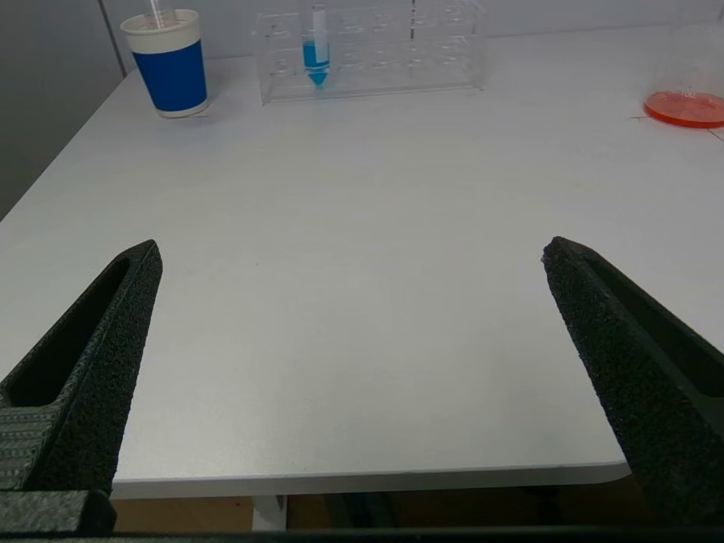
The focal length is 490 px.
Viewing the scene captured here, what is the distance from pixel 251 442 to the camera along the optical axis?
227 millimetres

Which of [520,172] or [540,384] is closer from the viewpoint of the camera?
[540,384]

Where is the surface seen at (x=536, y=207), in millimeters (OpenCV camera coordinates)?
(124, -46, 360)

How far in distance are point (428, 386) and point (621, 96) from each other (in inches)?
15.93

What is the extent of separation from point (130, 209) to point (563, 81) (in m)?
0.458

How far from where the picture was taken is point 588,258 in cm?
11.3

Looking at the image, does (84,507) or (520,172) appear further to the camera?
(520,172)

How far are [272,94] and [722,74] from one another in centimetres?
41.0

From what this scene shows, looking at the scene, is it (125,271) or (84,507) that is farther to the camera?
(125,271)

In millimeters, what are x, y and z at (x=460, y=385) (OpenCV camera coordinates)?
(49, 57, 249)

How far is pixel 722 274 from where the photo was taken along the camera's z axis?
1.000 feet

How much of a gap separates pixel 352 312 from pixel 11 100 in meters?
0.778

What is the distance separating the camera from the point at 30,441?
6.4 cm

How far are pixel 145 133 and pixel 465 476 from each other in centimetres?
44.2

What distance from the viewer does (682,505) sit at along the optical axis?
7.8 centimetres

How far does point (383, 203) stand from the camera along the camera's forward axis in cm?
37.0

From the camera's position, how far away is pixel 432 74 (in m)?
0.550

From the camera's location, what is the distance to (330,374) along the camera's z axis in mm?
255

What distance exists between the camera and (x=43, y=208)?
15.13 inches

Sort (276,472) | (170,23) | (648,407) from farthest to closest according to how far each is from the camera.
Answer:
(170,23) → (276,472) → (648,407)

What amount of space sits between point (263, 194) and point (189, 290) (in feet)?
0.375

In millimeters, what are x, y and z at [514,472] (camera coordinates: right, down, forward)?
(66, 88, 219)

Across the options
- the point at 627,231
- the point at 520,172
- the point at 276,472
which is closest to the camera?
the point at 276,472
